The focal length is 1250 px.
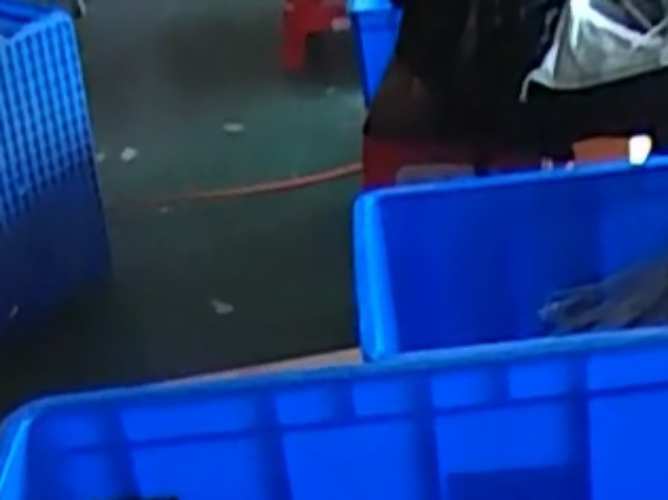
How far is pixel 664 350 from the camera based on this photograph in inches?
35.18

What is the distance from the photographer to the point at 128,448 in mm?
921

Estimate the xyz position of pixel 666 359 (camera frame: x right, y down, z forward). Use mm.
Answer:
(239, 79, 894)

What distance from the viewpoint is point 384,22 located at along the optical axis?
2.301 m

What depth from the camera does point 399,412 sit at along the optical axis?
919mm

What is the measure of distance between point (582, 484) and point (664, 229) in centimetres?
75.3

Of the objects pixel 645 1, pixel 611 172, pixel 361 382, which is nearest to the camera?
pixel 361 382

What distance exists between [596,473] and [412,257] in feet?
2.685

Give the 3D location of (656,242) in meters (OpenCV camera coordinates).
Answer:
(0.420, -0.009, 1.631)

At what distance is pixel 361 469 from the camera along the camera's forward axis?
0.938m

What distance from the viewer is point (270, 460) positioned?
0.938m

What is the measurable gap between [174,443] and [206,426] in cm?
2.8

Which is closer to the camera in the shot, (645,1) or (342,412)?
(342,412)

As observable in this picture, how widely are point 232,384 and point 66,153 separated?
6.427 ft

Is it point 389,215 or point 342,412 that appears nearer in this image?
point 342,412

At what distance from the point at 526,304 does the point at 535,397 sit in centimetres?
85.0

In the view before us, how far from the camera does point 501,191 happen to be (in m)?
1.626

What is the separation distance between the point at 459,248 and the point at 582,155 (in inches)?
11.04

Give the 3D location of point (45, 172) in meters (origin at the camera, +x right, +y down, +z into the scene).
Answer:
(-0.627, -0.167, 2.742)

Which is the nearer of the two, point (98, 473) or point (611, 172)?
point (98, 473)

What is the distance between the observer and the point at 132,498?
3.101 feet

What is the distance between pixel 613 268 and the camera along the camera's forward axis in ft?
5.507

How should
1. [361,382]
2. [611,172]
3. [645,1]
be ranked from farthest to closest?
[645,1]
[611,172]
[361,382]
